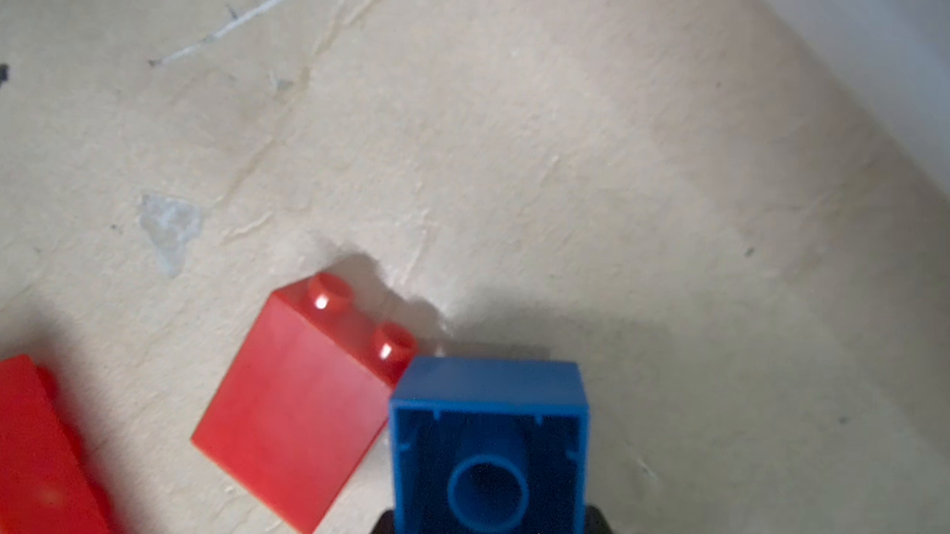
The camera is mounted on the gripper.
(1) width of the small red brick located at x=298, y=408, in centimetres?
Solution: A gripper closing on the small red brick located at x=298, y=408 needs an opening of about 3.2 centimetres.
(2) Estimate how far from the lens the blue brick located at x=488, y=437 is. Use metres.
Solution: Relative to the camera, the blue brick located at x=488, y=437 sits at a depth of 0.084 metres.
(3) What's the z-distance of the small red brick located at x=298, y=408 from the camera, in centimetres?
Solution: Seen from the camera, the small red brick located at x=298, y=408 lies at a depth of 9.7 centimetres.
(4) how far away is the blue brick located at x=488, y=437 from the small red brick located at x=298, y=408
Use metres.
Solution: The straight-line distance between the small red brick located at x=298, y=408 and the blue brick located at x=488, y=437 is 0.040 metres.
